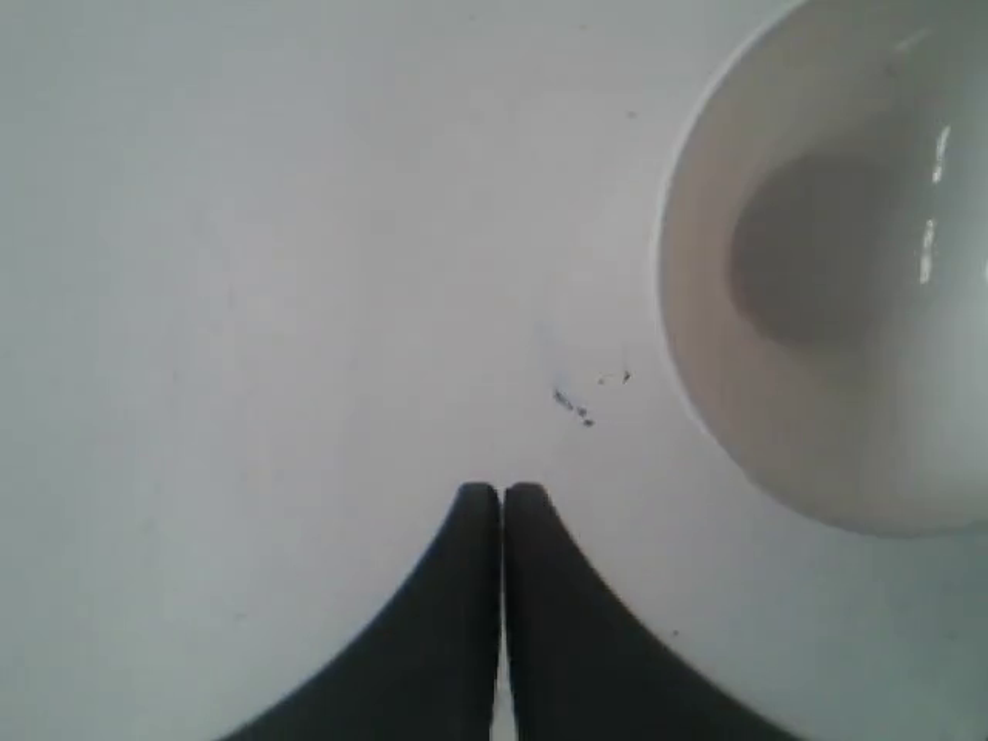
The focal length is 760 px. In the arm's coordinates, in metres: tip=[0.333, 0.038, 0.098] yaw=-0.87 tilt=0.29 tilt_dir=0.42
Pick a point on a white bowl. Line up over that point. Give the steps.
White bowl: pixel (834, 278)
Spot straight below the gripper: (470, 426)
Offset right in the image ≈ 0.101 m
Offset up in the image ≈ 0.040 m
Image right, in the arm's axes = (cos(yaw), sin(yaw)) = (cos(-0.87), sin(-0.87)) = (0.645, -0.764)
Image up, in the arm's axes = (-sin(yaw), cos(yaw)) = (0.764, 0.645)
Move = offset right · image right + offset up · image up = 0.101 · (0.645, -0.764) + 0.040 · (0.764, 0.645) = (0.096, -0.051) m
New position = tip + move = (0.333, 0.038) + (0.096, -0.051) = (0.429, -0.013) m
Length of the move = √(0.096² + (-0.051)²) = 0.109 m
Lined up before moving (within 0.02 m)? 0.109 ≥ 0.02, so no
